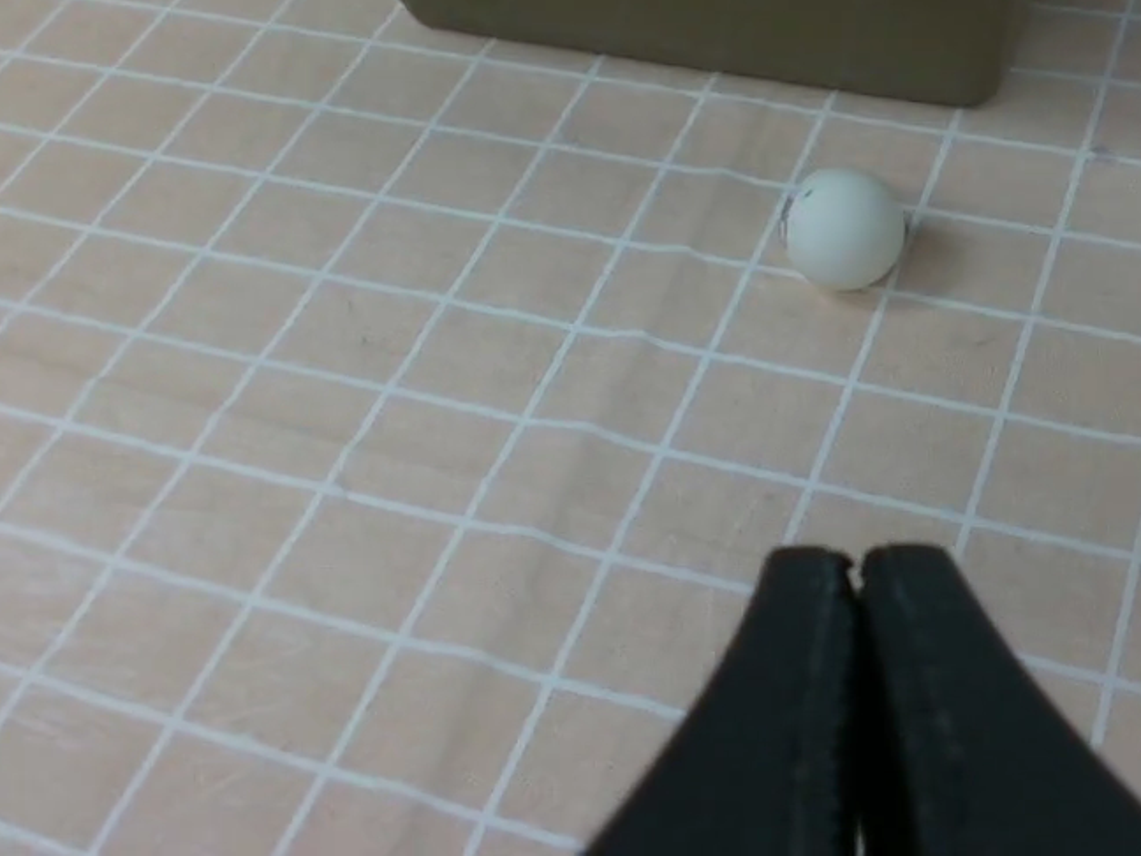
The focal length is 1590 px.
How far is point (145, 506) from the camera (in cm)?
49.4
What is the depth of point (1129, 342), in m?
0.496
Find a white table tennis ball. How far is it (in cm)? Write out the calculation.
Pixel: (846, 215)
Edge pixels: (788, 211), (900, 248)
Size in the image = √((900 − 788)² + (248 − 211)²) = 118 px
Actual size ≈ 3.8 cm
Depth = focal length × actual size / size in the image = 1590 × 3.8 / 118 = 51.2 cm
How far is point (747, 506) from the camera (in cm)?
47.0
